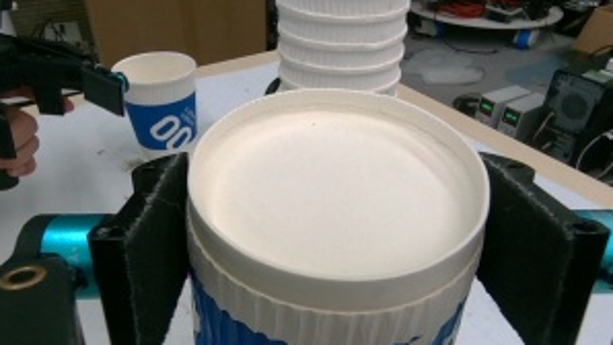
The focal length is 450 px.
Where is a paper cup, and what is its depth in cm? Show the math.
Pixel: (338, 183)
Edge pixels: (194, 273), (474, 273)
Size in the image = 474 − 194 = 280 px
Physical size ≈ 5.3 cm
Depth = focal length × physical size / size in the image = 450 × 5.3 / 280 = 8.5 cm
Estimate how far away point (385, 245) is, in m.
0.081
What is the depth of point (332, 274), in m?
0.076
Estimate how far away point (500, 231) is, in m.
0.092
